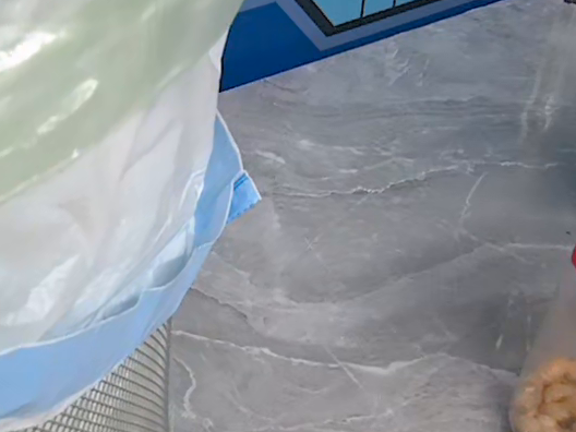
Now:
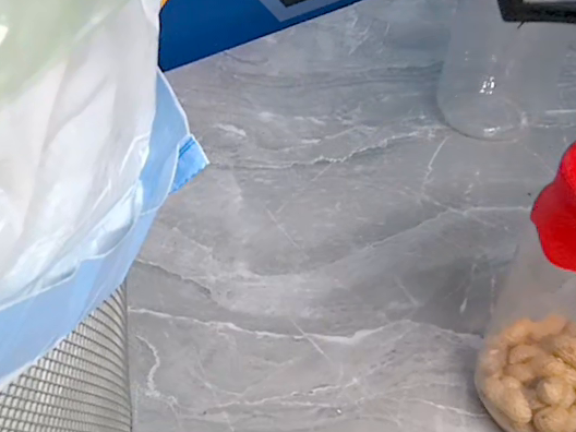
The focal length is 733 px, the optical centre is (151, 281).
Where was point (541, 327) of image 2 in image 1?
out of view
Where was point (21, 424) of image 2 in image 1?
out of view
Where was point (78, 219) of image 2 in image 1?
[143, 253]
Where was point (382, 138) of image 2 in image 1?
[420, 170]
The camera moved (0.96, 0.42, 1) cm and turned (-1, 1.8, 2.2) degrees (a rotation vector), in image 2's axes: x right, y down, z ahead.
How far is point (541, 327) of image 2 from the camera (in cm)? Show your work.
Match in image 1: out of view, so can't triangulate
Estimated depth ≈ 31.6 cm
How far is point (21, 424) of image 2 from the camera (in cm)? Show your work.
Match in image 1: out of view, so can't triangulate
Estimated depth ≈ 22.2 cm
